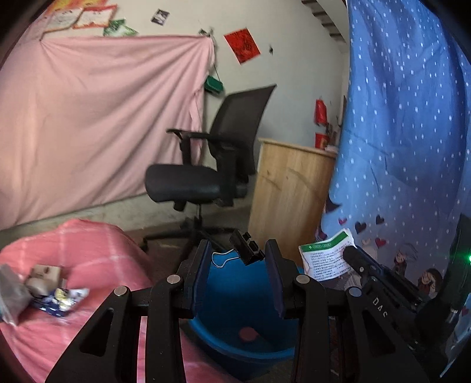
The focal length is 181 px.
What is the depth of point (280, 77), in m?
1.62
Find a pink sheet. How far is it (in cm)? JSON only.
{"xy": [97, 118], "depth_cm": 74.4}
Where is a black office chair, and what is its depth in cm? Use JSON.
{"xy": [191, 182], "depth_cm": 71.9}
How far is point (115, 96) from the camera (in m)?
0.76
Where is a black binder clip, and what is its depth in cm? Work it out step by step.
Pixel: (246, 250)
Opposite edges: (234, 231), (256, 261)
Size in pixels = sqrt((256 - 234)**2 + (261 - 231)**2) = 37 px
True size ~ 2.7 cm
Depth = focal length * true size / size in pixels = 181 * 2.7 / 37 = 13.2 cm
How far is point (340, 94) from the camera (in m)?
2.81
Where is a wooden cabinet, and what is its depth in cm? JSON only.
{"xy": [289, 188], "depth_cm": 67.9}
